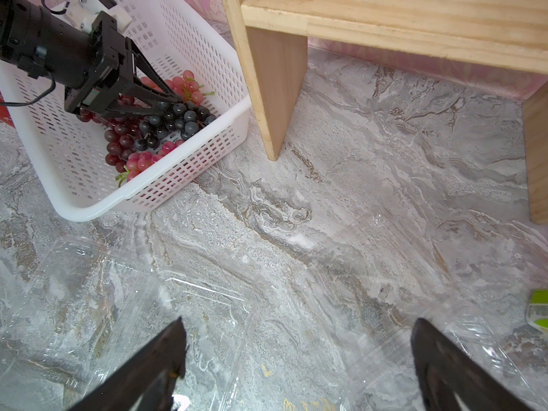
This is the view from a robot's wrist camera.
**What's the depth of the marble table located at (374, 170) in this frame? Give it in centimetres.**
34.4 cm.

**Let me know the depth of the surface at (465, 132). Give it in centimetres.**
34.5 cm.

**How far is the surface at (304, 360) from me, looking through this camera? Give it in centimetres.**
27.6 cm.

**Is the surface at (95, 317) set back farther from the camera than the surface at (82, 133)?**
No.

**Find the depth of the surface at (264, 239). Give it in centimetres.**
33.1 cm.

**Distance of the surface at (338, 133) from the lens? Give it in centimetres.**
37.4 cm.

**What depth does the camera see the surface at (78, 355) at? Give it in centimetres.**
31.4 cm.

